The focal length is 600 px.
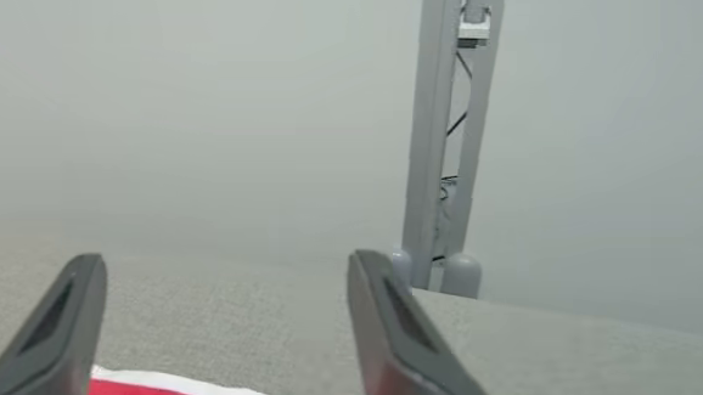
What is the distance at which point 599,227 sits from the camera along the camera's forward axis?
0.65 metres

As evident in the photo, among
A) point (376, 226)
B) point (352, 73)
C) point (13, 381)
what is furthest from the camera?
point (376, 226)

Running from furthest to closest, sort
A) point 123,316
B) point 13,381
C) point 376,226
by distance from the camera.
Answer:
point 376,226 → point 123,316 → point 13,381

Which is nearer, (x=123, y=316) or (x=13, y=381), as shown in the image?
(x=13, y=381)

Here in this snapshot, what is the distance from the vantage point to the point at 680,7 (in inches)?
21.70

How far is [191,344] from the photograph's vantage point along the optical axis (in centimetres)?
33.3

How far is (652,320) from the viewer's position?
0.68 m

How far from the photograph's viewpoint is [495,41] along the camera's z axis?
1.934ft

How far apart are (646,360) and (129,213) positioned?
572mm

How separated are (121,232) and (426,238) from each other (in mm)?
380

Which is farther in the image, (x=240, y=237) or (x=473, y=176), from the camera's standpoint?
(x=240, y=237)

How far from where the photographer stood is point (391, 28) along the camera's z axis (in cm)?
59.3

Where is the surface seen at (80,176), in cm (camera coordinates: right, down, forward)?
(-34.9, -2.5, 72.8)

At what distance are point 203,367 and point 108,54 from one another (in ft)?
1.53

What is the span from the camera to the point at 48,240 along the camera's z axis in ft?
1.48

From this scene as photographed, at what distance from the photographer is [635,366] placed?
0.38 meters

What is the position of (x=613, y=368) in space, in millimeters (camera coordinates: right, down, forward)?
(139, 93, 370)

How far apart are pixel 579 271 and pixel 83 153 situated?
1.891 feet

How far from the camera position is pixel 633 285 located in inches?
26.18

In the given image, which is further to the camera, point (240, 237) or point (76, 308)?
point (240, 237)

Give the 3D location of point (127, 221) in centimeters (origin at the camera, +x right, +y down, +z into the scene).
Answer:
(-29.0, 3.4, 74.3)

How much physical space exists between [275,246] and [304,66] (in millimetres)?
221

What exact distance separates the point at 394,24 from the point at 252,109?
174 mm
